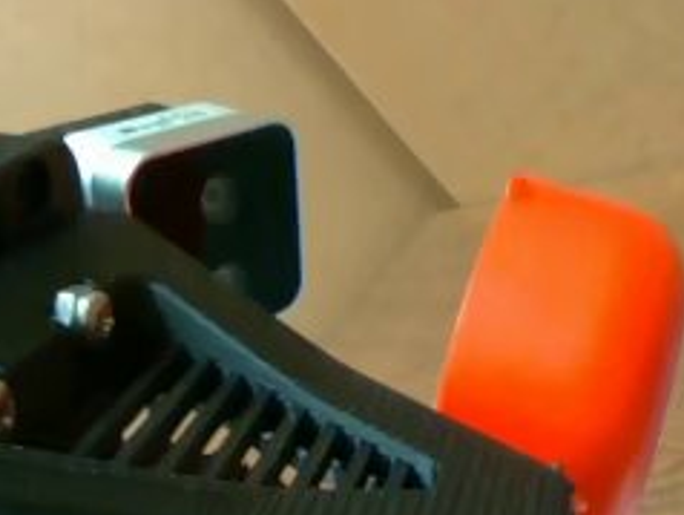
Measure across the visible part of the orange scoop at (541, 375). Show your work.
Actual size: about 2.8 cm
Edges: (449, 351), (665, 408)
Size in pixels = sqrt((665 - 449)^2 + (408 - 351)^2) = 223 px
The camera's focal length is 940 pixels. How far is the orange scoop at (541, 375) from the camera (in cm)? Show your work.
Distance = focal length * actual size / size in pixels = 940 * 2.8 / 223 = 11.8 cm
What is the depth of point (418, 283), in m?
0.908
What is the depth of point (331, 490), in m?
0.095
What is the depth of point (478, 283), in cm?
11.9
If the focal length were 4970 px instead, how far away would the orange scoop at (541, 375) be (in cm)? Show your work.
Distance = focal length * actual size / size in pixels = 4970 * 2.8 / 223 = 62.4 cm
